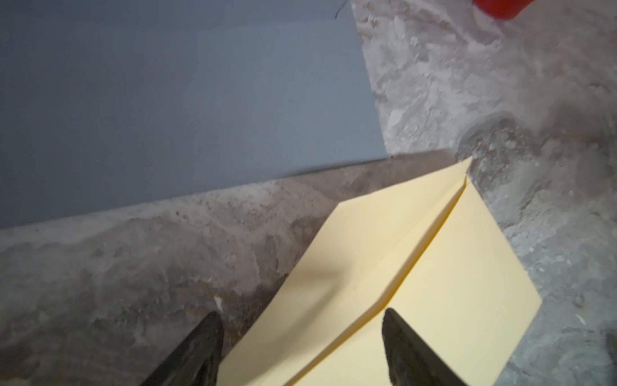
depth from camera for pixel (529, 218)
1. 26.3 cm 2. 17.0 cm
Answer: 2. 17.0 cm
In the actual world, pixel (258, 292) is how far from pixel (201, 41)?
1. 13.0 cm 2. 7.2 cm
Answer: 1. 13.0 cm
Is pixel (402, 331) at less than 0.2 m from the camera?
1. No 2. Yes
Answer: 2. Yes
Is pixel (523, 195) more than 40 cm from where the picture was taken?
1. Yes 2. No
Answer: 2. No
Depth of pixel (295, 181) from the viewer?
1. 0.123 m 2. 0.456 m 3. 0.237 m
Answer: 1. 0.123 m
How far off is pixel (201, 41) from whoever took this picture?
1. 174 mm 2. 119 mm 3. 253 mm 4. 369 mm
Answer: 2. 119 mm
